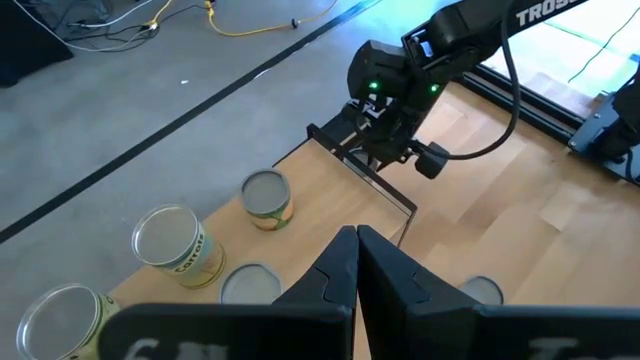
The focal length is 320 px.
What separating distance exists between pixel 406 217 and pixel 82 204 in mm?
1806

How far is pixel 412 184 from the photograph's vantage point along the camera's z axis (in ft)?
2.102

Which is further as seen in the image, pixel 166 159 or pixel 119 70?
pixel 119 70

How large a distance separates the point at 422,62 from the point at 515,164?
385mm

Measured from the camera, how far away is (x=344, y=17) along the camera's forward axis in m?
2.421

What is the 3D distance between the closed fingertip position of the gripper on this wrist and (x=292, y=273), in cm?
31.9

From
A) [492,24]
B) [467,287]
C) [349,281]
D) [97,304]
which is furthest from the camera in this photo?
[467,287]

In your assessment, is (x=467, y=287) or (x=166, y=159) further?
(x=166, y=159)

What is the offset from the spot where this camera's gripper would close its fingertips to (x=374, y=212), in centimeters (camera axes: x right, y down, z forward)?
(6.1, 2.1, 34.0)

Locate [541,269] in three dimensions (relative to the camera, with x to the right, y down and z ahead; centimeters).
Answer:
(37.1, 14.6, 54.4)

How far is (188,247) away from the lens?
0.332 metres

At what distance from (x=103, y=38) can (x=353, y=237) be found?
3.034 meters

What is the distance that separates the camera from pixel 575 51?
6.124ft

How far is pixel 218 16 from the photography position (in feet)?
8.121

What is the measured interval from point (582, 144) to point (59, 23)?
3062mm

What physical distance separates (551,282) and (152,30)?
2.833m

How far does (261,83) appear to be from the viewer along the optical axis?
81.40 inches

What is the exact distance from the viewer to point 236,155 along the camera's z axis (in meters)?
1.771

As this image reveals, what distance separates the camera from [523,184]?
63.1cm

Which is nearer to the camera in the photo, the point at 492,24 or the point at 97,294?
the point at 97,294

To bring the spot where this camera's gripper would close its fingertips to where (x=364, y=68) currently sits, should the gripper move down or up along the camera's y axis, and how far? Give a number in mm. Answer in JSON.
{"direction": "up", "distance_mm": 168}

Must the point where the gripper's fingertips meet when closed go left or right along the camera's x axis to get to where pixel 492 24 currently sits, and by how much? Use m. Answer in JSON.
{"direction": "right", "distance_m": 0.183}

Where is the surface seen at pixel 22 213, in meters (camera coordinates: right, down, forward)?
(-1.529, 0.152, 1.630)

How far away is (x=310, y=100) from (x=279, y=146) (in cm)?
38.8

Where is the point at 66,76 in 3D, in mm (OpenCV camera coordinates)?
(-1747, -730, 2180)

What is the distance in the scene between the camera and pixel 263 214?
39.9 centimetres

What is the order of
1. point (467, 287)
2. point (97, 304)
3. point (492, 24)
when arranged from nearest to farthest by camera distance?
point (97, 304), point (492, 24), point (467, 287)
